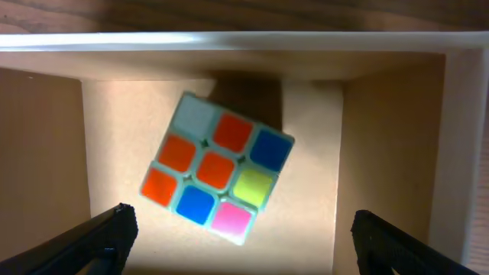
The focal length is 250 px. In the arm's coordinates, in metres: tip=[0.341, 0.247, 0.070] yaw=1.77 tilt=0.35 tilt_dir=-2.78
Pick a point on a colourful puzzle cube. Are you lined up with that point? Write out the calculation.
Colourful puzzle cube: pixel (216, 168)
Where the gripper would land: (244, 207)
Error right in the picture ~ -0.013 m
Error up in the picture ~ 0.018 m
Picture right, in the arm's axes = (cos(yaw), sin(yaw)) = (cos(1.77), sin(1.77)) = (-0.198, 0.980)
Picture up, in the arm's axes = (-sin(yaw), cos(yaw)) = (-0.980, -0.198)
Move = error right * picture right + error up * picture up = -0.013 * (-0.198, 0.980) + 0.018 * (-0.980, -0.198) = (-0.015, -0.016) m
Target = tip + move = (0.341, 0.247) + (-0.015, -0.016) = (0.326, 0.231) m
Length of the move = sqrt((-0.015)**2 + (-0.016)**2) = 0.022 m
Lined up (within 0.02 m)? 0.022 >= 0.02, so no
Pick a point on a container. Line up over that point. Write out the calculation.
Container: pixel (228, 40)
Where the gripper would land: (244, 207)
Error right in the picture ~ -0.002 m
Error up in the picture ~ 0.065 m
Picture right, in the arm's axes = (cos(yaw), sin(yaw)) = (cos(1.77), sin(1.77)) = (-0.198, 0.980)
Picture up, in the arm's axes = (-sin(yaw), cos(yaw)) = (-0.980, -0.198)
Move = error right * picture right + error up * picture up = -0.002 * (-0.198, 0.980) + 0.065 * (-0.980, -0.198) = (-0.063, -0.015) m
Target = tip + move = (0.341, 0.247) + (-0.063, -0.015) = (0.278, 0.232) m
Length of the move = sqrt((-0.063)**2 + (-0.015)**2) = 0.065 m
Lined up to begin with (within 0.02 m)? 0.065 >= 0.02, so no
